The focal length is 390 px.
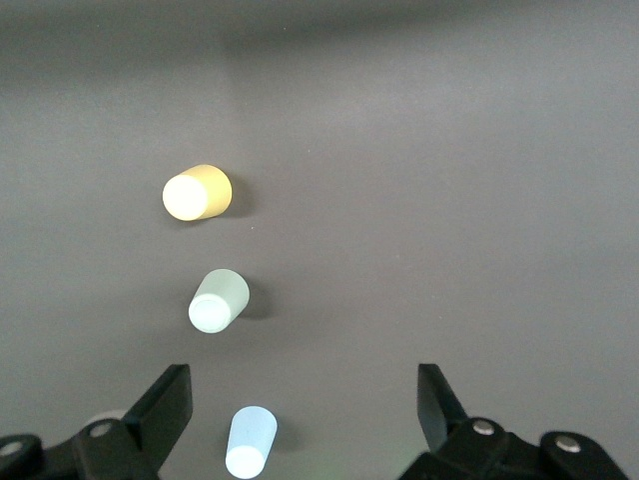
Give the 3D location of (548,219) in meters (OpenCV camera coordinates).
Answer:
(0.340, -0.033, 0.577)

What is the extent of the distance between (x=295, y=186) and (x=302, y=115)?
99mm

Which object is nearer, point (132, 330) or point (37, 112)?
point (37, 112)

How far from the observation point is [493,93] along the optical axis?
0.54m

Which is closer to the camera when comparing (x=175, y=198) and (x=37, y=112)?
(x=175, y=198)

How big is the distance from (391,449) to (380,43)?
0.64 meters

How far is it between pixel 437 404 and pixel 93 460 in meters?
0.10

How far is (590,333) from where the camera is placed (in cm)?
62.0

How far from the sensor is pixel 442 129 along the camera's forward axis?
0.55 meters

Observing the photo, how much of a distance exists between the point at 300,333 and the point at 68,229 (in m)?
0.38

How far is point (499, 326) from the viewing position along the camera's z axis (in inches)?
24.20

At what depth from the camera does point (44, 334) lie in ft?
1.99

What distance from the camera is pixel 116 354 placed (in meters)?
0.62

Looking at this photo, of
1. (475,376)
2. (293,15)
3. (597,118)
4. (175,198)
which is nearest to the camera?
(175,198)

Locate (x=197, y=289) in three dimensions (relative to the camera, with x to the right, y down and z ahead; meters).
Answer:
(-0.193, 0.074, 0.595)

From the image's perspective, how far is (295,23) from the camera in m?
0.51

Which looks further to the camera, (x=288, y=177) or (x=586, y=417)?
(x=586, y=417)

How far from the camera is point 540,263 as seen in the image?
592 mm

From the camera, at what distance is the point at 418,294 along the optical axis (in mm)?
601

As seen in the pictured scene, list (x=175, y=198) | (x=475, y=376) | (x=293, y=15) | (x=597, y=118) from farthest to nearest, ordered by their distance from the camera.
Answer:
(x=475, y=376)
(x=597, y=118)
(x=293, y=15)
(x=175, y=198)

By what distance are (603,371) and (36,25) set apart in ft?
3.25

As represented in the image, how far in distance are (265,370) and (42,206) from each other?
417 millimetres

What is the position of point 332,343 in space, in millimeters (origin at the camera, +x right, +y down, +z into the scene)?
(17, 163, 618)
